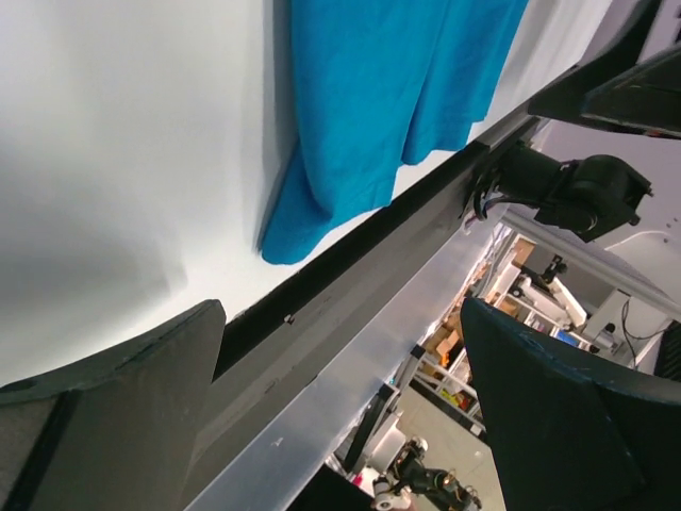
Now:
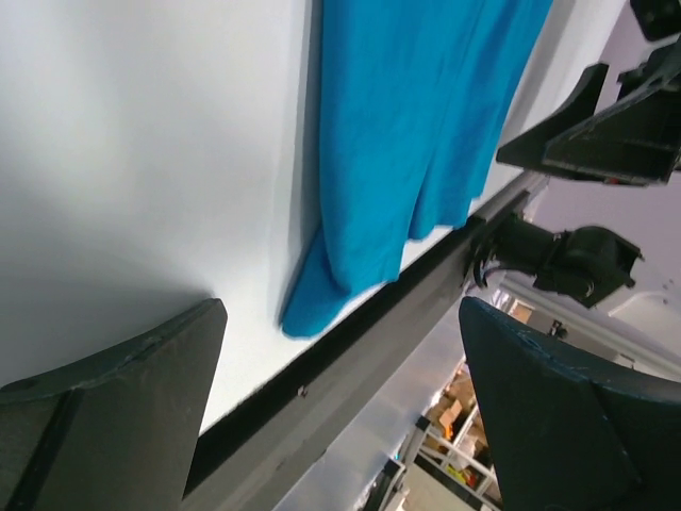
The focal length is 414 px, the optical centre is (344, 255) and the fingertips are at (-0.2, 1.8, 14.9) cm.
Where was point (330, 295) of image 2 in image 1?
[312, 219]
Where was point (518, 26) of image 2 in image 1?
out of view
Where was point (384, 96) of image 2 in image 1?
out of view
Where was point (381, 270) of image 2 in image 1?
[372, 195]
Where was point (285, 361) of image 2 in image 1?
[268, 289]
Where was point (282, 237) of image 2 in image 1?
[256, 159]
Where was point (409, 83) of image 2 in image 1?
out of view
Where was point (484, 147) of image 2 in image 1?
[491, 57]
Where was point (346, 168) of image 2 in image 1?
[322, 73]
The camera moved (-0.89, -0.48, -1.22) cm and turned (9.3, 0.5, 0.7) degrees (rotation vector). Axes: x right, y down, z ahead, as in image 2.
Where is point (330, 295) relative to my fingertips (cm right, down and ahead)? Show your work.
Same point in image 1: (312, 219)
Lens distortion: small
With the camera's turn undone = (312, 219) rotated by (-9.3, -0.5, -0.7) degrees = (308, 287)
Shift in x = 308 - 330 = -22 px
Pixels from centre = 308 - 344 = -36 px
Depth = (focal length · move right - pixels from centre · move ahead) / shift = (414 · (-0.89) - (-36) · (-1.22)) / (-22) = (-368.46 - 43.92) / (-22) = -412.38 / (-22) = 18.7 cm
Right of the camera = (x - centre x) · depth / focal length = (330 - 344) · 18.7 / 414 = -0.6 cm
Down from the camera = (y - centre y) · depth / focal length = (295 - 255) · 18.7 / 414 = 1.8 cm
Offset = (right, down, depth) - fingertips = (-0.6, 1.8, 18.7) - (-0.2, 1.8, 14.9) = (-0.4, 0.0, 3.8) cm
Between the fingers? no
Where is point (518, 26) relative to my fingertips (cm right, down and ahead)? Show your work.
Same point in image 1: out of view, so can't triangulate
Depth ≈ 23.9 cm
Right of the camera ≈ 10.2 cm
Down from the camera ≈ -13.3 cm
Offset = (right, down, depth) - fingertips = (10.2, -13.3, 23.9) - (-0.2, 1.8, 14.9) = (10.4, -15.1, 9.0) cm
Between the fingers? no
